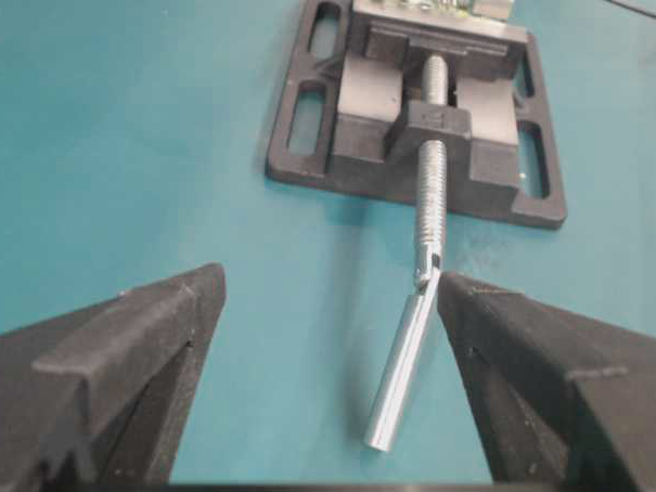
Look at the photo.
pixel column 451, row 31 vs pixel column 12, row 273 closest: pixel column 12, row 273
pixel column 504, row 169 depth estimate: 36.2 cm
viewer distance to pixel column 568, row 54: 50.2 cm
camera depth of pixel column 213, row 328: 15.7 cm
closest to lens, pixel column 195, row 260 or pixel column 562, row 225: pixel column 195, row 260
pixel column 213, row 328–pixel column 568, row 54 distance: 42.9 cm
